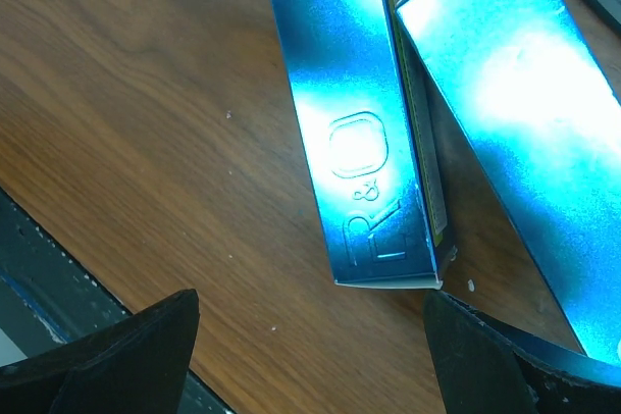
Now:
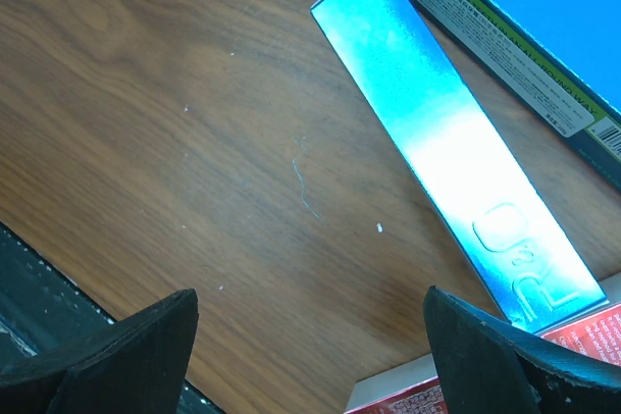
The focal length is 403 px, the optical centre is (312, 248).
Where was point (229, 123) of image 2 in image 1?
[281, 137]
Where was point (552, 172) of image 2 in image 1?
out of view
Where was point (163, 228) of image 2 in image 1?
[208, 256]
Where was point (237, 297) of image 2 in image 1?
[291, 341]
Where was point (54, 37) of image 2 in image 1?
[74, 18]
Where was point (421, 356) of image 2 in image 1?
out of view
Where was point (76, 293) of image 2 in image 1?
[123, 312]
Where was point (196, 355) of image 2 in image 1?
[248, 392]
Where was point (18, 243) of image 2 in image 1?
[63, 254]
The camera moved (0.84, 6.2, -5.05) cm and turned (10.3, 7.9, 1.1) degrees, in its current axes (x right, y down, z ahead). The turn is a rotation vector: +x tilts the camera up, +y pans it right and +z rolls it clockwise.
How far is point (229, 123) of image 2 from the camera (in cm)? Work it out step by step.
Match in image 1: (281, 137)
Lens distortion: small
Corrected for the turn = (281, 137) rotated by (-10.3, -7.9, -1.1) degrees = (225, 212)
Parallax in y = 212 − 123 = 89 px
Pixels from centre = 212 − 248 = -36 px
Depth = (focal length × move down − pixels from centre × move ahead) ÷ parallax = (403 × 6.2 − (-36) × (-5.05)) ÷ 89 = (2498.6 − 181.8) ÷ 89 = 2316.8 ÷ 89 = 26.0 cm
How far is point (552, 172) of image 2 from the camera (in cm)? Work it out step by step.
Match in image 1: out of view, so can't triangulate
Depth ≈ 21.3 cm
